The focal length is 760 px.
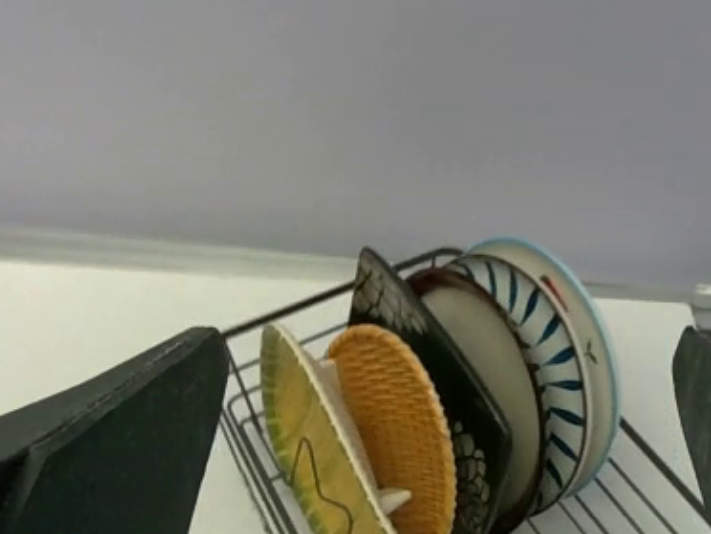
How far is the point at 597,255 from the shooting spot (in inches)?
30.67

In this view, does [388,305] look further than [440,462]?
Yes

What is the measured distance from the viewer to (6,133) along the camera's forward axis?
759mm

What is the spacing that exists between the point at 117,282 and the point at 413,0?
1.347 ft

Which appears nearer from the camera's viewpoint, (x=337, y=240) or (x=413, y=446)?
(x=413, y=446)

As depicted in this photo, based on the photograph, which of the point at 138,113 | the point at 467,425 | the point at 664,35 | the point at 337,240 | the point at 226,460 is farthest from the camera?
the point at 337,240

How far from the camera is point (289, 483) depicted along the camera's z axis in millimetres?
589

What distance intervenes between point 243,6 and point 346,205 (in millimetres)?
227

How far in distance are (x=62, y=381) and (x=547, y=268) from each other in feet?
1.458

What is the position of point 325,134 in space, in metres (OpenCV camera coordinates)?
(-0.027, -0.124, 0.710)

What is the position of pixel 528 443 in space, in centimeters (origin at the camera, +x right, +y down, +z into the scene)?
(11.1, 11.2, 47.6)

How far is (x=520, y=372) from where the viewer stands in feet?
1.589

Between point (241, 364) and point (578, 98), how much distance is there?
0.387 m

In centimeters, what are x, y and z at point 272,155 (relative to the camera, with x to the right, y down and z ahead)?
(-7.9, -10.7, 73.8)

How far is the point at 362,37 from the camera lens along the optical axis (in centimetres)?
63.1

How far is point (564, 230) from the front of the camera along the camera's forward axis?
0.760 metres

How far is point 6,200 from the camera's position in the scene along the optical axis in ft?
2.712

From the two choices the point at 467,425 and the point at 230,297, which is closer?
the point at 467,425

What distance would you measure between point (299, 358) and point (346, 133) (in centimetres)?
28.8

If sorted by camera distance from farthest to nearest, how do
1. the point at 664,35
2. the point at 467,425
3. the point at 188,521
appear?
the point at 664,35 → the point at 467,425 → the point at 188,521

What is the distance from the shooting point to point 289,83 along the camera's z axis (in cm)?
67.3

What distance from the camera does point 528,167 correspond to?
70.7 cm

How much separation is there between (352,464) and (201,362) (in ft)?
1.065
